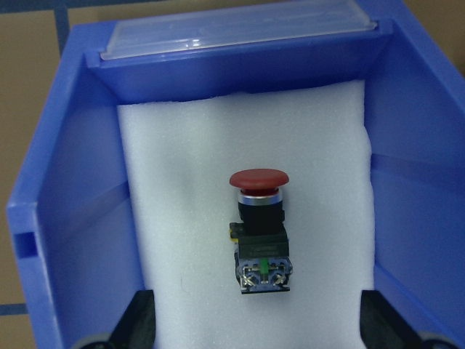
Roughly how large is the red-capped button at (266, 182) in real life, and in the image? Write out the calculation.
Physical span ≈ 3.6 cm
Endpoints: (229, 182), (287, 182)
Span in the image = 287 - 229 = 58 px
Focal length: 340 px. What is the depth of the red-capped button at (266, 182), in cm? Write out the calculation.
Distance = focal length · physical span / span in the image = 340 · 3.6 / 58 = 21.1 cm
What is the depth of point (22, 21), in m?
0.246
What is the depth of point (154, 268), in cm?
24.7
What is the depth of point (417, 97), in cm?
17.6
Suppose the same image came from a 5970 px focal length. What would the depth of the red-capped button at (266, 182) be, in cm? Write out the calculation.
Distance = focal length · physical span / span in the image = 5970 · 3.6 / 58 = 370.6 cm
